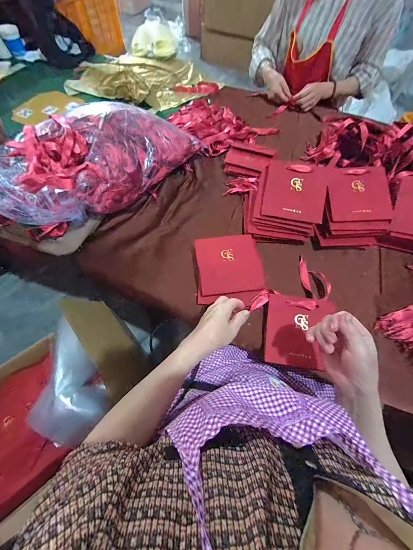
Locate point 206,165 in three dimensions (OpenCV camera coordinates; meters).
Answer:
(-0.001, -0.346, 0.726)

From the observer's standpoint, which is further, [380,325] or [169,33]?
[169,33]

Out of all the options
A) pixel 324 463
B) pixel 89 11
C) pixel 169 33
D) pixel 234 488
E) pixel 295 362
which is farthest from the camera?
pixel 89 11

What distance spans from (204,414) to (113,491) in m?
0.11

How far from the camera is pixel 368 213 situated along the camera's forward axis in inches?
20.54

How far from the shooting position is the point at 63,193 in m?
0.49

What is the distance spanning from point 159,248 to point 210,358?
30.3cm

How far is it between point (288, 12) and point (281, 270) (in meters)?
0.96

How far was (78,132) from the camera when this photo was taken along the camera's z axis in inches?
20.78

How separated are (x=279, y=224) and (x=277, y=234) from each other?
0.03m

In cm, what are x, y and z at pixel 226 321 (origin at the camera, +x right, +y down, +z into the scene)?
(3.3, 7.7, 38.2)

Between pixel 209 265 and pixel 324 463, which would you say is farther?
pixel 209 265

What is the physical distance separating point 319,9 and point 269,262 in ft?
2.95

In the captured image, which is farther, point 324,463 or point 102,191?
point 102,191

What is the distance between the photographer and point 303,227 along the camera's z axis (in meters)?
0.54

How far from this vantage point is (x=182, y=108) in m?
0.74

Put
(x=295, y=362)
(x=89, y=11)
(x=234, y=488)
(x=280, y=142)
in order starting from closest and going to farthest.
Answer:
(x=234, y=488)
(x=295, y=362)
(x=280, y=142)
(x=89, y=11)

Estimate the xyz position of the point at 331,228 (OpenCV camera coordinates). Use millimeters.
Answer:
(292, -109, 535)

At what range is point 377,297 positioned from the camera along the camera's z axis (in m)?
0.53

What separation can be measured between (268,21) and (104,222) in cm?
103.3

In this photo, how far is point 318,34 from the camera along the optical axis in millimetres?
814

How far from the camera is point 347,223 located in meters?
0.52

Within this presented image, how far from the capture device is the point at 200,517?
15.2 cm
